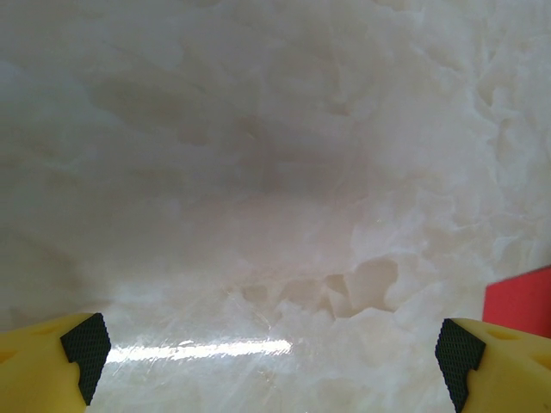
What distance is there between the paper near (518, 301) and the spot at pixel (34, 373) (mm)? 244 mm
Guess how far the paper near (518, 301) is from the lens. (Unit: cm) 20.5 cm
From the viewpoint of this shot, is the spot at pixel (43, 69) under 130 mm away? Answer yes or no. Yes
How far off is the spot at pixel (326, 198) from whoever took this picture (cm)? 13.3 cm
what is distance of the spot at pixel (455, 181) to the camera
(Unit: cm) 16.2 cm
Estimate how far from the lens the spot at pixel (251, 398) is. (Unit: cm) 13.5 cm
